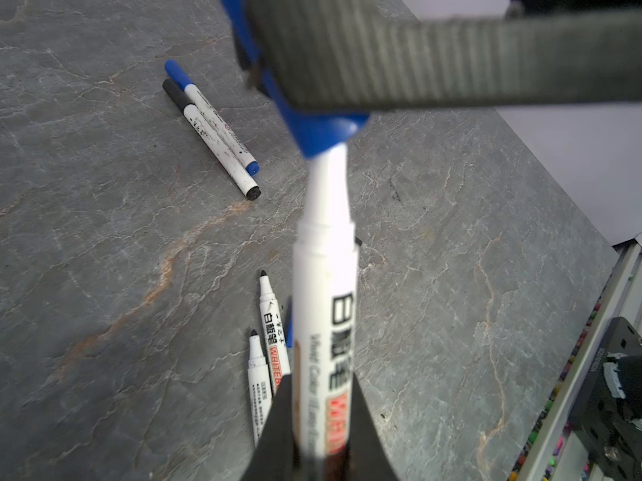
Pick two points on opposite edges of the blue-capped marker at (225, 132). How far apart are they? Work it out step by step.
Actual span ≈ 14.1 cm
Opposite edges: (167, 61), (257, 172)
Span in the image = sqrt((257 - 167)^2 + (172 - 61)^2) = 143 px
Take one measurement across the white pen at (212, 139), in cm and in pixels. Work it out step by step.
Actual span ≈ 13.9 cm
Opposite edges: (165, 79), (257, 197)
Span in the image = sqrt((257 - 165)^2 + (197 - 79)^2) = 150 px
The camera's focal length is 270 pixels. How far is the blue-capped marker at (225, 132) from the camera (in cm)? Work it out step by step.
Depth = focal length * actual span / span in the image = 270 * 14.1 / 143 = 26.6 cm
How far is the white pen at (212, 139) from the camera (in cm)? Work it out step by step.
Depth = focal length * actual span / span in the image = 270 * 13.9 / 150 = 25.0 cm
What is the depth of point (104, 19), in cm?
27.6
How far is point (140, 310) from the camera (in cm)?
18.3
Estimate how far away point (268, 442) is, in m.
0.065
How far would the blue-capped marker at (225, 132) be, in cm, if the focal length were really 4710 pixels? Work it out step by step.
Depth = focal length * actual span / span in the image = 4710 * 14.1 / 143 = 464.4 cm
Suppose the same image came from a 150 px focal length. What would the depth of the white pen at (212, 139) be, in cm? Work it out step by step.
Depth = focal length * actual span / span in the image = 150 * 13.9 / 150 = 13.9 cm
